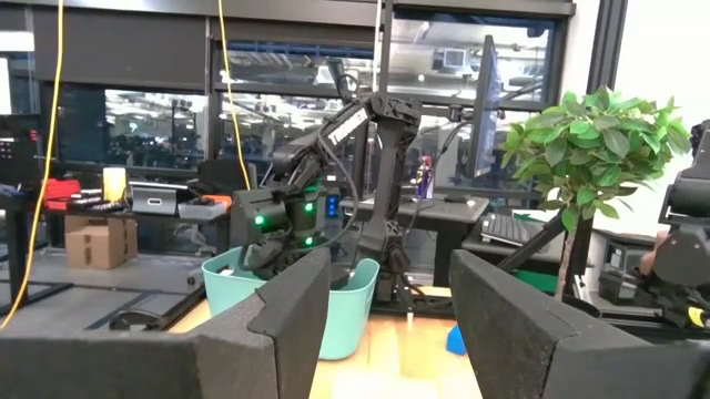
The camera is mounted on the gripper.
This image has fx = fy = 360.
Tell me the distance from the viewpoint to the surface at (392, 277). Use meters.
0.700
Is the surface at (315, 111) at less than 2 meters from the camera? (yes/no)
No
